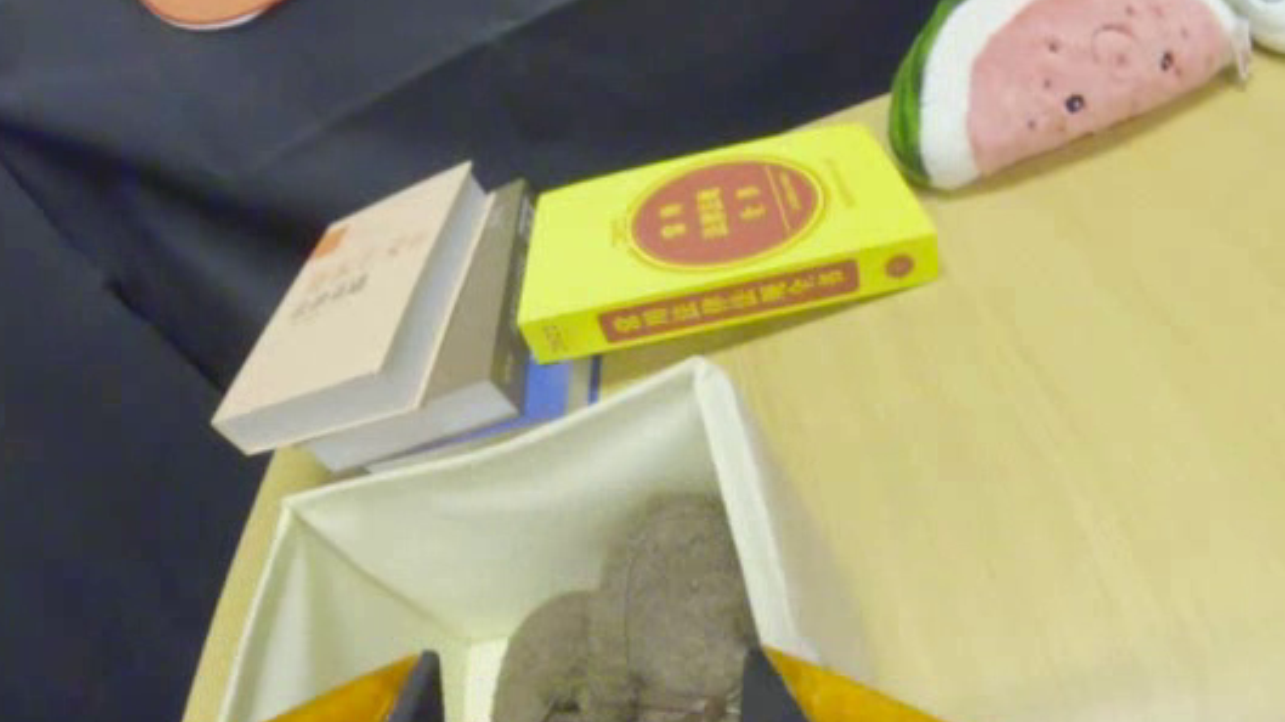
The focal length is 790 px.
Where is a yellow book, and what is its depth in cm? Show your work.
Pixel: (754, 229)
Edges: (526, 279), (911, 197)
Size in pixels = sqrt((911 - 526)^2 + (279 - 197)^2) = 394 px
Real size: about 27.0 cm
Depth = focal length * real size / size in pixels = 790 * 27.0 / 394 = 54.1 cm
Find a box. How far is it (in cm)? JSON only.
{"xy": [431, 545], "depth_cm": 32.3}
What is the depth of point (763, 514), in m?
0.21
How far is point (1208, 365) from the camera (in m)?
0.33
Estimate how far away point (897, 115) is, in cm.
53.4
